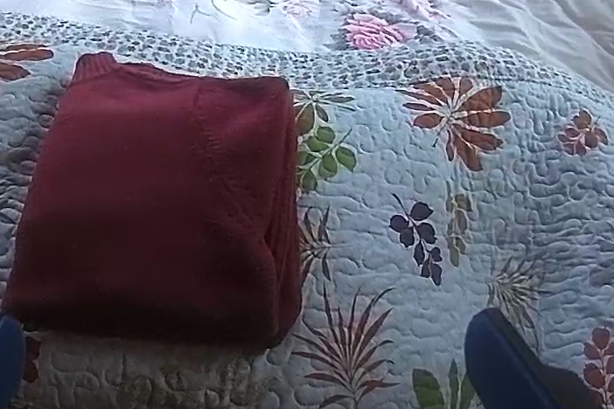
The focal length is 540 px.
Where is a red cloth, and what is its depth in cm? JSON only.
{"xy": [156, 227], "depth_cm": 42.5}
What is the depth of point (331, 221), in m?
0.492
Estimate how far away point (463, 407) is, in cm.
43.1
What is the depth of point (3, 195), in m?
0.521
